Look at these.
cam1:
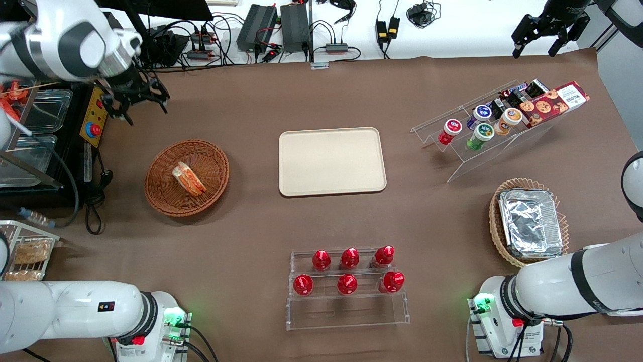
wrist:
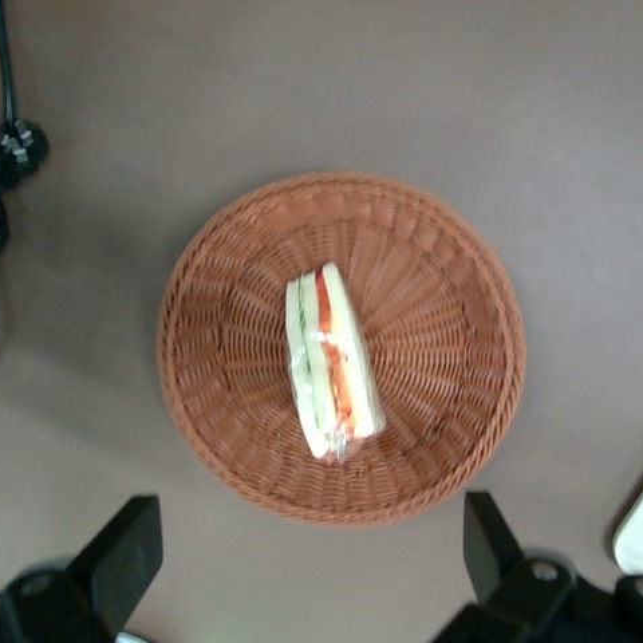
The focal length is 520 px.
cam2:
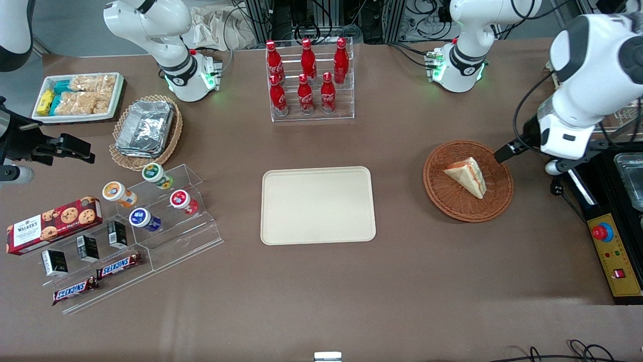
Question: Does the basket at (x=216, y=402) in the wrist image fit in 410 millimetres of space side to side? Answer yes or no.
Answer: Yes

